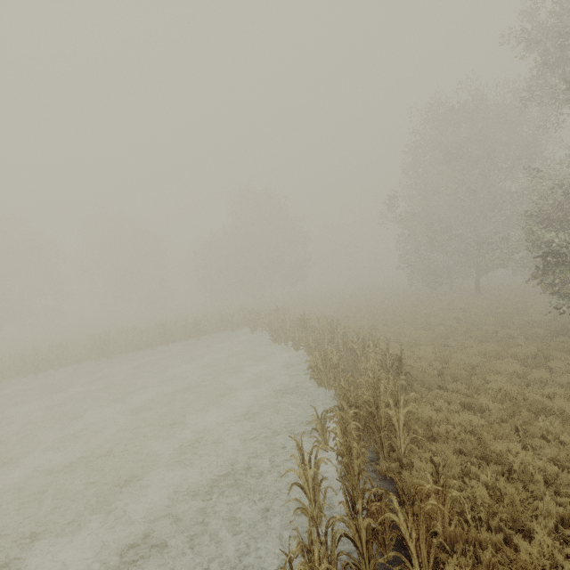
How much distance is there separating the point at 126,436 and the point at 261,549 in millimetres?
7663

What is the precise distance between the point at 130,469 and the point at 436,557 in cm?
845

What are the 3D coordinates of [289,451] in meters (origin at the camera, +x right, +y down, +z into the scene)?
(0.12, 4.88, 8.34)

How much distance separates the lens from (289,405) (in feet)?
36.7

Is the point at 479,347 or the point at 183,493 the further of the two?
the point at 479,347

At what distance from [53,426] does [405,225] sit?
27.5m

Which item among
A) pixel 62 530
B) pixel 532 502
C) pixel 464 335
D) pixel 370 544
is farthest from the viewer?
pixel 464 335

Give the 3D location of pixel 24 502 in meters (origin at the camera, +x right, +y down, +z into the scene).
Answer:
(-7.21, 6.03, 7.89)

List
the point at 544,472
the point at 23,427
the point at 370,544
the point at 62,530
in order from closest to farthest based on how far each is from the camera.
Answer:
the point at 370,544
the point at 544,472
the point at 62,530
the point at 23,427

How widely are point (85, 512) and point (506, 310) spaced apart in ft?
76.7

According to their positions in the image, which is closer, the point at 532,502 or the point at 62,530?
the point at 532,502

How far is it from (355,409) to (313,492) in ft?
6.30

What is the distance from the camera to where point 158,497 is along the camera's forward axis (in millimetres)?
7438

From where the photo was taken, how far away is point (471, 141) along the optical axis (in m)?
23.3

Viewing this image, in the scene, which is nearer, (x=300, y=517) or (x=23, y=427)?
(x=300, y=517)

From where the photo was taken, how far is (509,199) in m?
22.5

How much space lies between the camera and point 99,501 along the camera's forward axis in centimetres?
760

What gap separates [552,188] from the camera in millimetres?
13734

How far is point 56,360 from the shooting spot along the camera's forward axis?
19594 millimetres

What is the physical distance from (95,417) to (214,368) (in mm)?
6236
